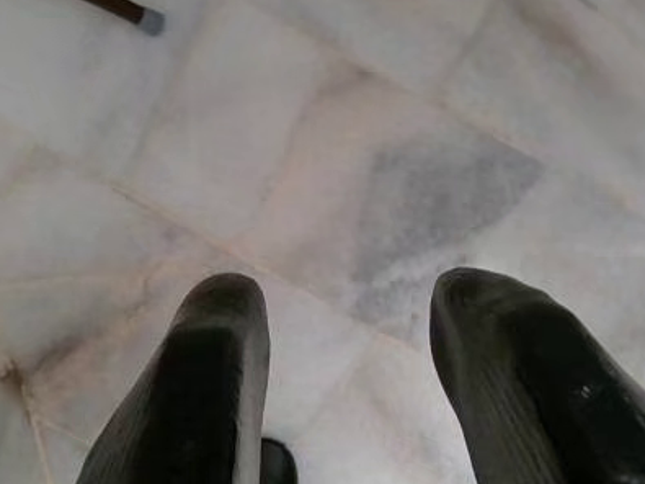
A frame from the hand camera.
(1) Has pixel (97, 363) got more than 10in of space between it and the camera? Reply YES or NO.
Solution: YES.
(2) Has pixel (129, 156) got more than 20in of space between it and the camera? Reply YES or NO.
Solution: YES.
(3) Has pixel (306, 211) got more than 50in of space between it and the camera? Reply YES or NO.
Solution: NO.
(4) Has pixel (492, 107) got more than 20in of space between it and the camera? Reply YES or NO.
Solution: YES.
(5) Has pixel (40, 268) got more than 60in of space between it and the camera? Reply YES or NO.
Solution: NO.
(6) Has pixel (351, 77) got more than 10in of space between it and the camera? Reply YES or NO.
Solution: YES.
